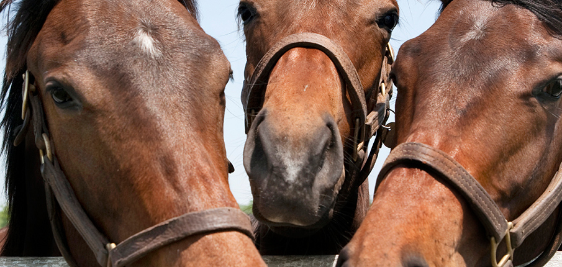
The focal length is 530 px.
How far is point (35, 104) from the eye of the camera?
7.16ft

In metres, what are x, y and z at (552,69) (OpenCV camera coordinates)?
(1.17, -0.28, 2.29)

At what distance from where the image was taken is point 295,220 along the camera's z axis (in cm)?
226

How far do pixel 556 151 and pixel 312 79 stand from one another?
1.14 m

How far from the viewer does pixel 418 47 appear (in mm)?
2613

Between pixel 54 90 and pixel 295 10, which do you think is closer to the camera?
pixel 54 90

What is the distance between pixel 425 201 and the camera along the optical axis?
201cm

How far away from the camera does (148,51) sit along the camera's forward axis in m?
2.06

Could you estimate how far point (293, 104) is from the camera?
7.79ft

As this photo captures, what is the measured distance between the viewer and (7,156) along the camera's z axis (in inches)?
100

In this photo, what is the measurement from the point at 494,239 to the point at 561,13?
1.19 metres

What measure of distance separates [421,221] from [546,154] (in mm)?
766

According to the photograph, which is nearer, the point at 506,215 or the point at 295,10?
the point at 506,215

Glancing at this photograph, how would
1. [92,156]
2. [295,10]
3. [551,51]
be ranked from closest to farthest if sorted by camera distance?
[92,156] < [551,51] < [295,10]

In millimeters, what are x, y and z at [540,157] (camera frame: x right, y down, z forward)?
(1116, 103, 2284)

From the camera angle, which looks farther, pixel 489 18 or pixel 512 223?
pixel 489 18

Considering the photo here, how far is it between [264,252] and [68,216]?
56.8 inches

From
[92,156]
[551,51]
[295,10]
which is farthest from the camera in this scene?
[295,10]

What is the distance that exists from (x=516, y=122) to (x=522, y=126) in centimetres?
3

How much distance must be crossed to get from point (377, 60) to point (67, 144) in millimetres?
1814

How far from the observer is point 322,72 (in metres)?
2.61

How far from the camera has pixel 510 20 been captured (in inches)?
98.5

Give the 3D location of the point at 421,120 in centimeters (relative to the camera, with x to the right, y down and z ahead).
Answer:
(61, -6, 230)
